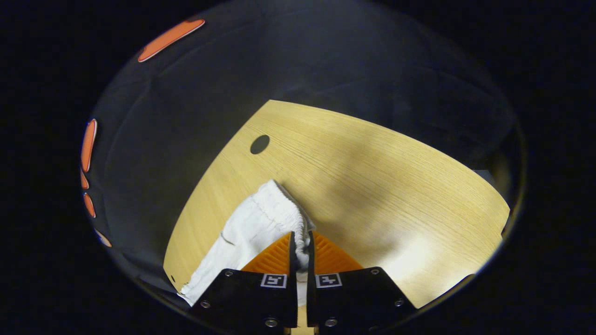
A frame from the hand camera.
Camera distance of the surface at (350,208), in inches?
Its depth is about 6.5 in.
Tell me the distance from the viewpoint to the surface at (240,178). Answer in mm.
It's 274 mm away.
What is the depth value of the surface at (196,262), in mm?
That's 224 mm.
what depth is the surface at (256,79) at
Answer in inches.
Roughly 12.4 in.
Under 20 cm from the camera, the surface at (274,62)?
No
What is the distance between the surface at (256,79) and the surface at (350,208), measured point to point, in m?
Somewhere around 0.398 m.
